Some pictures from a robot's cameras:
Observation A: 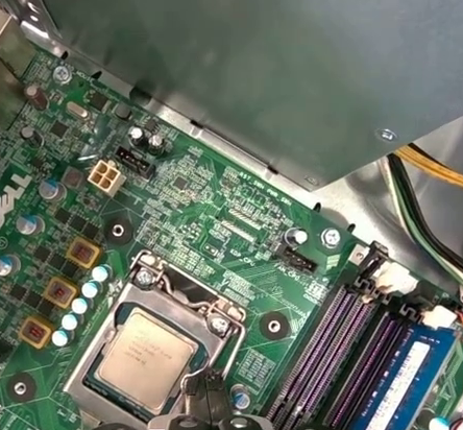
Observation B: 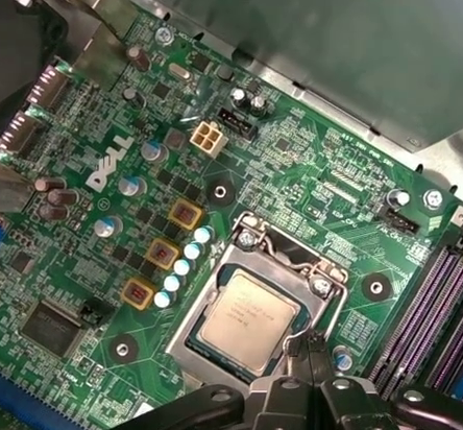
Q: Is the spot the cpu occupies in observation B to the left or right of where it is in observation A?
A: Right
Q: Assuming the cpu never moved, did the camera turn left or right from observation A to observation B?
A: Left
